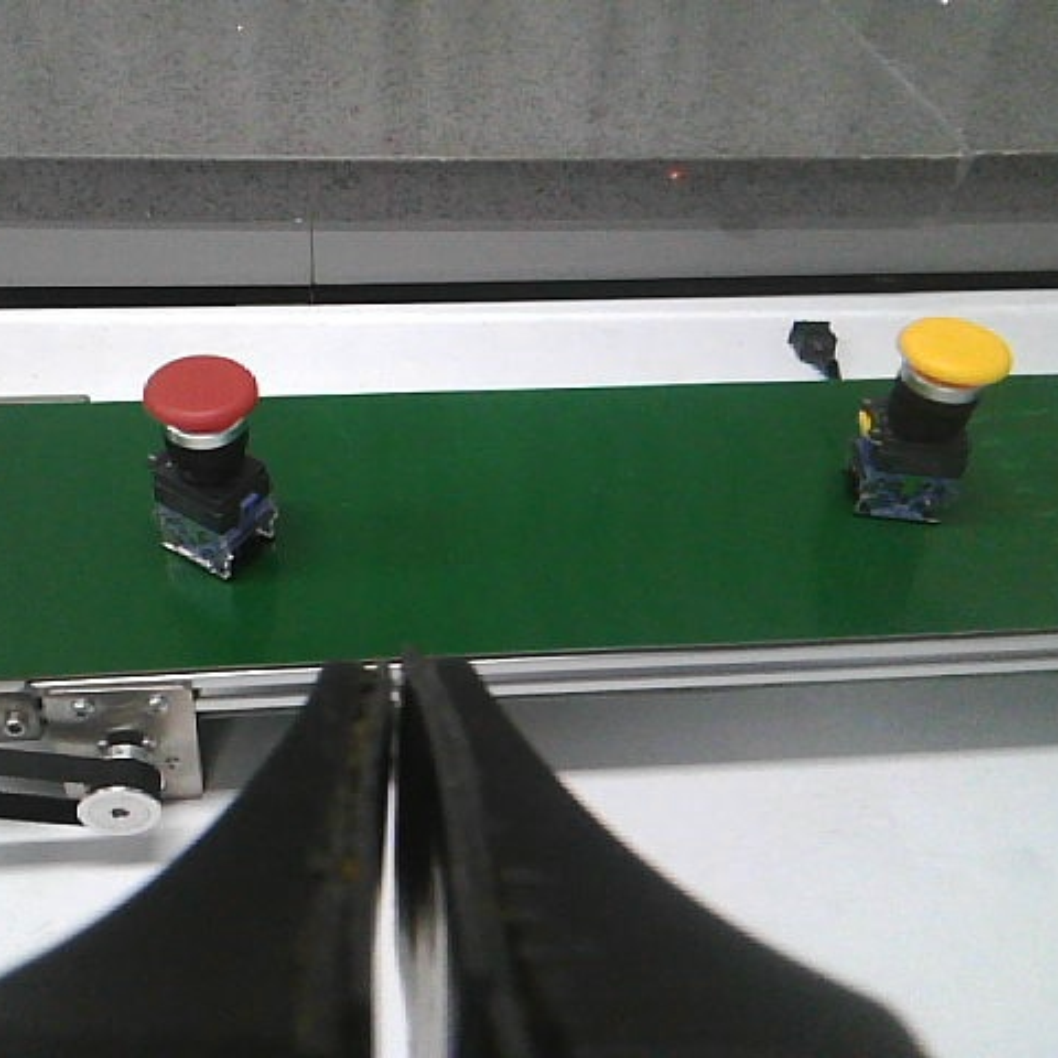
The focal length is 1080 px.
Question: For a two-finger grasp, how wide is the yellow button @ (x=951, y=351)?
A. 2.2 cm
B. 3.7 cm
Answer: B

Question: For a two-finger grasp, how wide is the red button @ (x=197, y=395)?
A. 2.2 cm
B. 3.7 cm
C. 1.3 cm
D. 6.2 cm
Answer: B

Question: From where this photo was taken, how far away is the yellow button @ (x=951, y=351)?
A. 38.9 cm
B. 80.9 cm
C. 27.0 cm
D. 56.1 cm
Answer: A

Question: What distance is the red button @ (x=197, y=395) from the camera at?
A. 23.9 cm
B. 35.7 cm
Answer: B

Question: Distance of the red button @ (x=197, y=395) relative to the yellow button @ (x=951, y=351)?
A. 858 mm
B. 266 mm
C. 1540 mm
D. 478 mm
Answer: B

